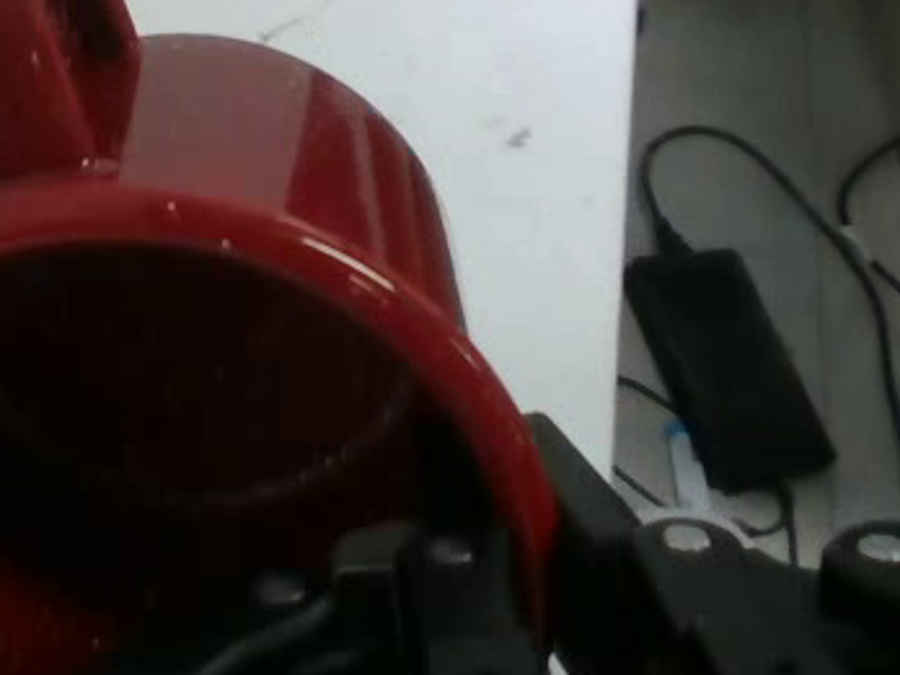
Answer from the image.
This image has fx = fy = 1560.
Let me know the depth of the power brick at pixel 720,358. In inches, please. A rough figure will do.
The depth is 46in.
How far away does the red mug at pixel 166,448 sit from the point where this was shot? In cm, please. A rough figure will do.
Approximately 23cm.
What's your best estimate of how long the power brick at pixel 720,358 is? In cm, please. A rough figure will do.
Roughly 19cm at its longest.
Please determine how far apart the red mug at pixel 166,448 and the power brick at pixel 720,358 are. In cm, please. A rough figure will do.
That's roughly 99cm.
